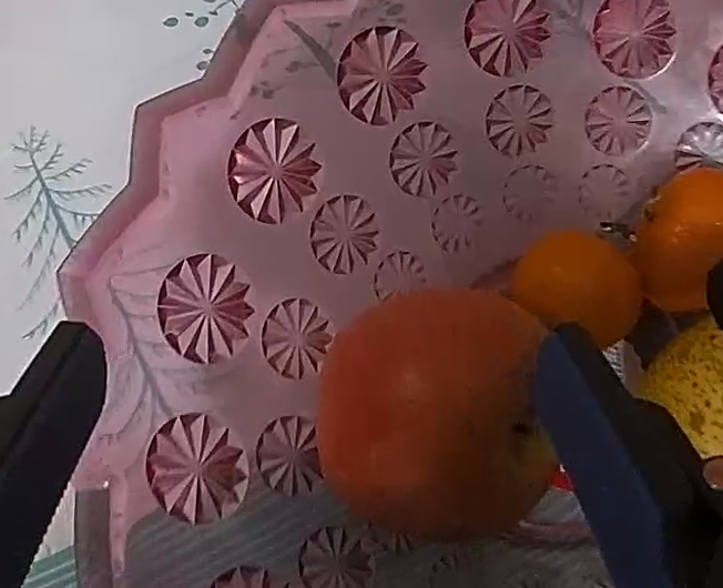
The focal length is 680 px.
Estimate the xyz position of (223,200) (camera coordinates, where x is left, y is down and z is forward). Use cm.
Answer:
(3.7, -2.5, 17.8)

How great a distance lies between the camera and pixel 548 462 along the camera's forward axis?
166 millimetres

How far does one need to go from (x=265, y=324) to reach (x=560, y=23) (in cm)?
12.8

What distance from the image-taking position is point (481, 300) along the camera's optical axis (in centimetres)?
16.6

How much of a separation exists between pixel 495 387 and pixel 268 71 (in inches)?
3.98

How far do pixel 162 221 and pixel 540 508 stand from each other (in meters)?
0.142

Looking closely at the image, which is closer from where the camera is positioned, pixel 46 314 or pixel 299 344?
pixel 299 344

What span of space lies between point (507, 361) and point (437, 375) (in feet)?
0.056

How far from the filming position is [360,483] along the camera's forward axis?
0.519ft

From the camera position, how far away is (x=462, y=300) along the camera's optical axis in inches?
6.50

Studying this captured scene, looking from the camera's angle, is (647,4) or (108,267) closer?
(108,267)

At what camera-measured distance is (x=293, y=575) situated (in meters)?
0.171

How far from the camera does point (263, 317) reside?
18.8 centimetres

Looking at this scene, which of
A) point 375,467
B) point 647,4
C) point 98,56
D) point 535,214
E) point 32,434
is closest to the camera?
point 32,434

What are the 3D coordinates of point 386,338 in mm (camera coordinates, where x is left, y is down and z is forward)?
(-6, 11, 162)

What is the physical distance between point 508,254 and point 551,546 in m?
0.096

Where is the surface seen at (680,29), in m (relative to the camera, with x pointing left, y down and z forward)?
(-0.104, -0.079, 0.190)

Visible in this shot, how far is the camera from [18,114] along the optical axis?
240 millimetres

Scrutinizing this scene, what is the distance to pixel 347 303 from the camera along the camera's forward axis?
20.4cm

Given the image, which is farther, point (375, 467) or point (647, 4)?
point (647, 4)

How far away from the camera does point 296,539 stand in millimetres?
178

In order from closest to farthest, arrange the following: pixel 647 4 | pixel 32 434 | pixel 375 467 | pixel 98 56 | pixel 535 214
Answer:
pixel 32 434
pixel 375 467
pixel 647 4
pixel 535 214
pixel 98 56

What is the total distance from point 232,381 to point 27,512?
0.098m
